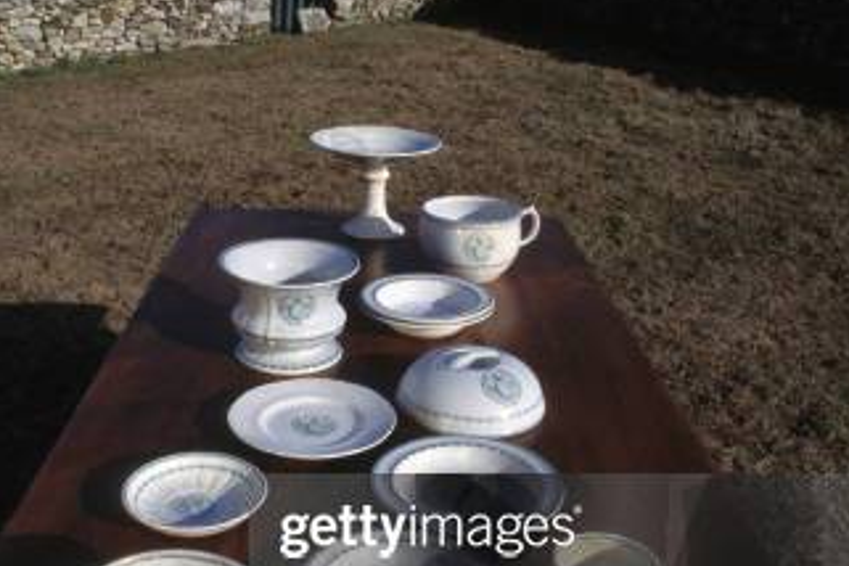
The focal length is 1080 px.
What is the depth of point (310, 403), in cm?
158.3
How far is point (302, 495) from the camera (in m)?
1.387
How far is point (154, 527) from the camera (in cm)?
128.5
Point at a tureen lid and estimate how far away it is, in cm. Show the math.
Pixel: (472, 392)
Endpoints: (398, 387), (543, 398)
Size in pixels = √((543 − 398)² + (398 − 387)²) = 145 px
Physical size ≈ 20.4 cm
Distance = focal length × physical size / size in pixels = 1080 × 20.4 / 145 = 151.9 cm
